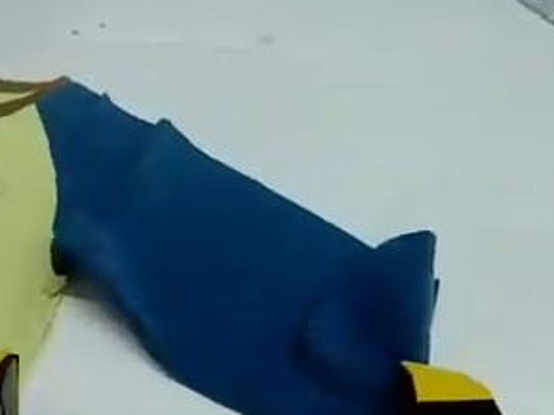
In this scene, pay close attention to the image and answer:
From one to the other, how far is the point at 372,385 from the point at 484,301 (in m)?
0.102

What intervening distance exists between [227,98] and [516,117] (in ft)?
1.086

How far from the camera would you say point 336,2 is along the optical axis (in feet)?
2.134

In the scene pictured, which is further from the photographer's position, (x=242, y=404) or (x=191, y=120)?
(x=191, y=120)

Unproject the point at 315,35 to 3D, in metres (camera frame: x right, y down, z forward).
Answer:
(0.062, -0.241, 0.533)

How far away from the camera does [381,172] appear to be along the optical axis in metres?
0.325

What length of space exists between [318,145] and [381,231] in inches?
4.17

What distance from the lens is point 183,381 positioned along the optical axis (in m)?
0.196

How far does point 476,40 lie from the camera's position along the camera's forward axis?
1.805ft

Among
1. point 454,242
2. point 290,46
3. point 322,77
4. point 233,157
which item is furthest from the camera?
point 290,46

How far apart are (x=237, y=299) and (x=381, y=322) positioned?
0.272 ft

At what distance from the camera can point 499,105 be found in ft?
1.343

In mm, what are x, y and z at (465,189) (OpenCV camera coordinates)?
(159, -13, 311)

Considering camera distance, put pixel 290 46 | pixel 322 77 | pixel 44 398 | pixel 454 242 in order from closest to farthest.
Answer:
pixel 44 398
pixel 454 242
pixel 322 77
pixel 290 46

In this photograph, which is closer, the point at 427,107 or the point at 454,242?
the point at 454,242

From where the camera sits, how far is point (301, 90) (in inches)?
16.48

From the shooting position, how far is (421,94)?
0.419 meters

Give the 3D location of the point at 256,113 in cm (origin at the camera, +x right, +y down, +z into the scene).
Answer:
(-1.9, -9.2, 38.6)

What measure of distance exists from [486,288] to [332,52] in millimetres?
359

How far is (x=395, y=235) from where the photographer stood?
0.908 ft

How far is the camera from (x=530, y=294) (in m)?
0.239

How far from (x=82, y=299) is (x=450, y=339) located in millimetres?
231

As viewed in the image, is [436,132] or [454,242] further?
[436,132]
